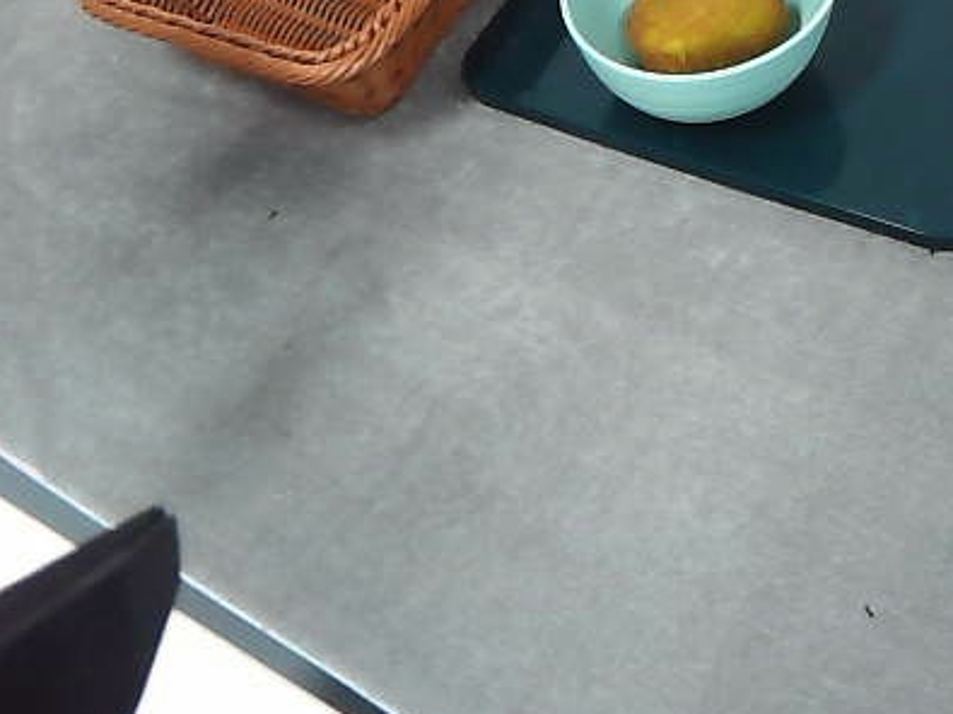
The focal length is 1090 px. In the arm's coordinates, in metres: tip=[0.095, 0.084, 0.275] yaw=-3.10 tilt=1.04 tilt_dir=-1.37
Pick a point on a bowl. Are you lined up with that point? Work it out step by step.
Bowl: at (606, 18)
Spot straight below the gripper: below the image
Gap right in the image ≈ -0.040 m
Gap up in the image ≈ 0.343 m
Image right, in the arm's axes = (cos(yaw), sin(yaw)) = (cos(-3.10), sin(-3.10)) = (-0.999, -0.042)
Image up, in the arm's axes = (-sin(yaw), cos(yaw)) = (0.042, -0.999)
Move = gap right × image right + gap up × image up = -0.040 × (-0.999, -0.042) + 0.343 × (0.042, -0.999) = (0.054, -0.341) m
Goal = tip + move = (0.095, 0.084) + (0.054, -0.341) = (0.149, -0.257) m
Length of the move = √(0.054² + (-0.341)²) = 0.345 m
Lined up (within 0.02 m)? 0.345 ≥ 0.02, so no
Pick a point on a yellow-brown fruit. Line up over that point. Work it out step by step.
Yellow-brown fruit: at (705, 18)
Spot straight below the gripper: below the image
Gap right in the image ≈ 0.005 m
Gap up in the image ≈ 0.321 m
Image right, in the arm's axes = (cos(yaw), sin(yaw)) = (cos(-3.10), sin(-3.10)) = (-0.999, -0.042)
Image up, in the arm's axes = (-sin(yaw), cos(yaw)) = (0.042, -0.999)
Move = gap right × image right + gap up × image up = 0.005 × (-0.999, -0.042) + 0.321 × (0.042, -0.999) = (0.008, -0.321) m
Goal = tip + move = (0.095, 0.084) + (0.008, -0.321) = (0.103, -0.237) m
Length of the move = √(0.008² + (-0.321)²) = 0.321 m
Lined up before moving (within 0.02 m)? 0.321 ≥ 0.02, so no
